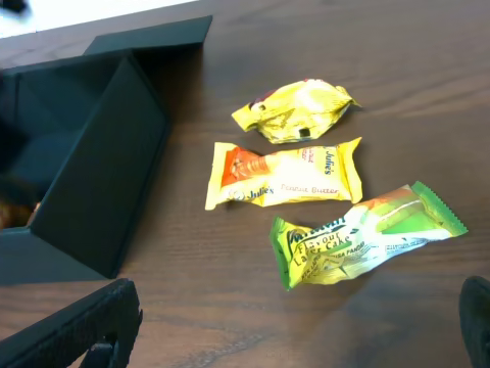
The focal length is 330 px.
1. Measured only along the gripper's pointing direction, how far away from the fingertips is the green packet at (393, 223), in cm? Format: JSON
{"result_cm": 10.8}
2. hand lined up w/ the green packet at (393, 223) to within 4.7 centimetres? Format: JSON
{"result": false}
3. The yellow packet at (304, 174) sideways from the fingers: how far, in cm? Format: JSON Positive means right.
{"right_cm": 0.7}
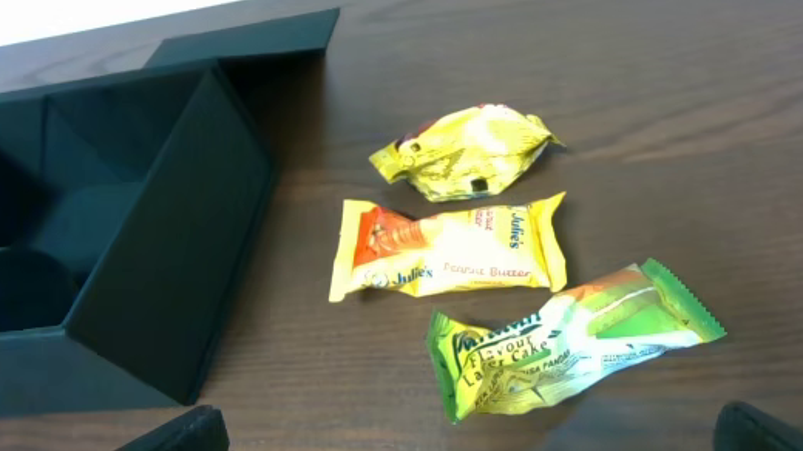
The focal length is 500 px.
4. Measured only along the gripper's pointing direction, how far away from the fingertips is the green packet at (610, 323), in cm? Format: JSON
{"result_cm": 10.8}
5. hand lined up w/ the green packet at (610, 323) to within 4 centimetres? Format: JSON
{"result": false}
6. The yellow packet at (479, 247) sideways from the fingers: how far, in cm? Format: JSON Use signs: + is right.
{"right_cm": 0.7}
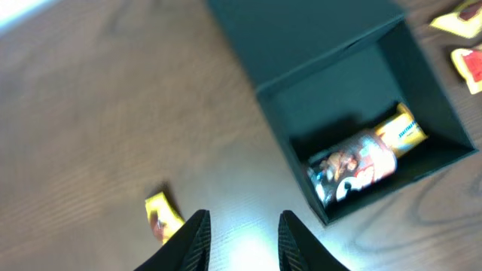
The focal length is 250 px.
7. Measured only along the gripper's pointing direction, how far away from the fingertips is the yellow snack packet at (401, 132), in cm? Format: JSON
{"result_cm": 23.2}
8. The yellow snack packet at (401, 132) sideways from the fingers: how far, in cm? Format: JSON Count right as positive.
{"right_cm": 21.7}
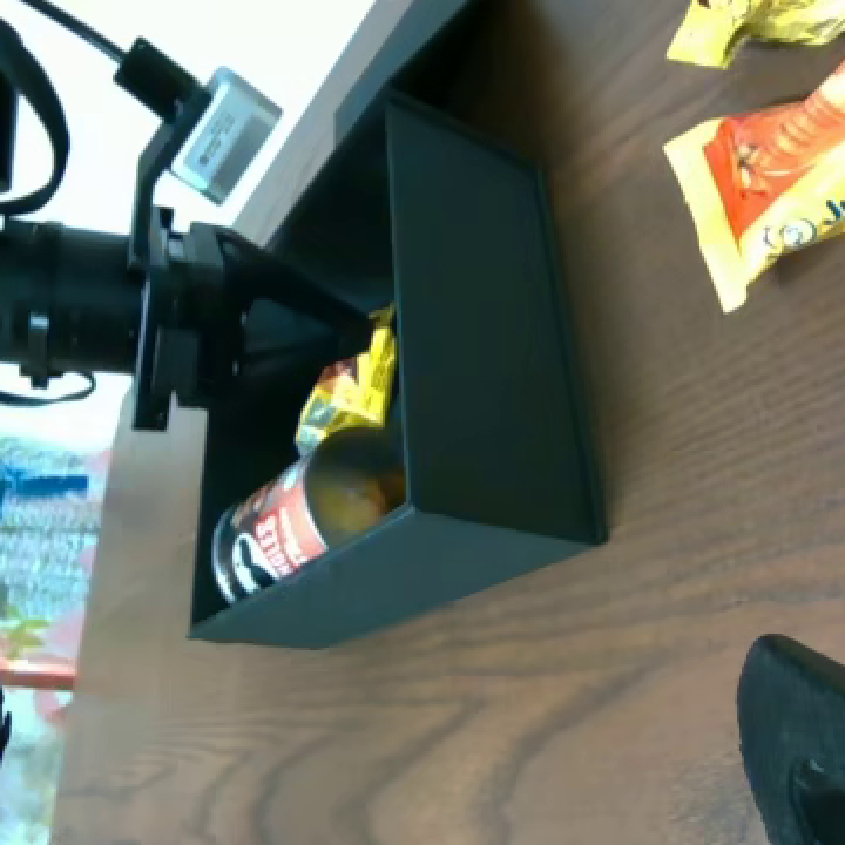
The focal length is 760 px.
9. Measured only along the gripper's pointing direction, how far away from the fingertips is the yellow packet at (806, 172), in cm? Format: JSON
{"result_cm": 13.8}
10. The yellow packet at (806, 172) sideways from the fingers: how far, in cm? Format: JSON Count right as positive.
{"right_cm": 11.8}
